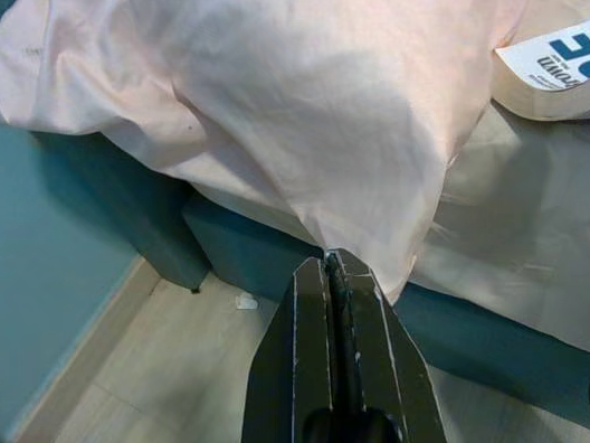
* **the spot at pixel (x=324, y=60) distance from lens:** 250 mm.
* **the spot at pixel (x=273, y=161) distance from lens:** 314 mm.
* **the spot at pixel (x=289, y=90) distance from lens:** 270 mm.
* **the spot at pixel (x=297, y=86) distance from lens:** 265 mm.
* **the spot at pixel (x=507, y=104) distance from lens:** 299 mm.
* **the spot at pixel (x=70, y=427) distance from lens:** 678 mm.
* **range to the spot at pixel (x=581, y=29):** 320 mm.
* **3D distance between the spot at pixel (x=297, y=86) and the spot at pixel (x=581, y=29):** 215 mm.
